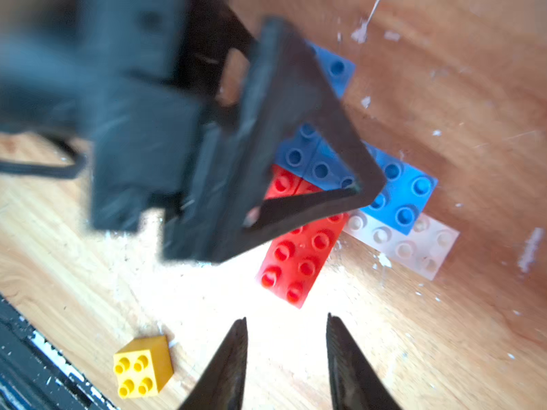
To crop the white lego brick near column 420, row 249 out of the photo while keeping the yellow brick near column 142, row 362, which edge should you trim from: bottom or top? top
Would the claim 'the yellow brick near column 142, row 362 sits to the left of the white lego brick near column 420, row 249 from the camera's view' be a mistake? no
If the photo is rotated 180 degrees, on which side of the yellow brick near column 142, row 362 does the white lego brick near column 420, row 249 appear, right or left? left
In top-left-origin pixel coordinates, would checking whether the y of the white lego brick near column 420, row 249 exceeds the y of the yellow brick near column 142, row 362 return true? no
